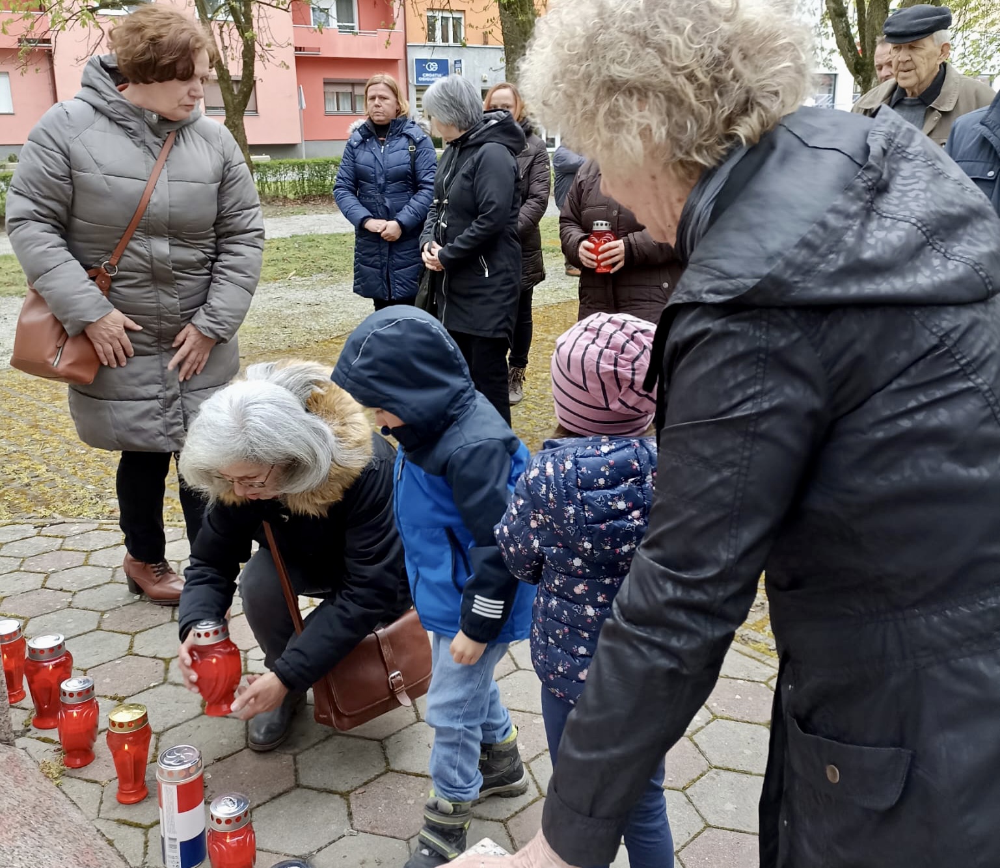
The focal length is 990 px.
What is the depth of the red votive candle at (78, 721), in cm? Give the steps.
Edge pixels: (80, 676), (76, 768)
Real size ≈ 26.3 cm
Apparent size = √((80 - 76)² + (768 - 676)²) = 92 px
Depth = focal length · real size / apparent size = 990 · 26.3 / 92 = 283.0 cm
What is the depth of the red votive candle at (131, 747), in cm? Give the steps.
Edge pixels: (129, 704), (129, 804)
Real size ≈ 27.1 cm
Apparent size = 804 - 704 = 100 px
Depth = focal length · real size / apparent size = 990 · 27.1 / 100 = 268.3 cm
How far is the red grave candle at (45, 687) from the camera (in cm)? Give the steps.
Edge pixels: (48, 634), (48, 729)
Real size ≈ 28.8 cm
Apparent size = 729 - 634 = 95 px
Depth = focal length · real size / apparent size = 990 · 28.8 / 95 = 300.1 cm
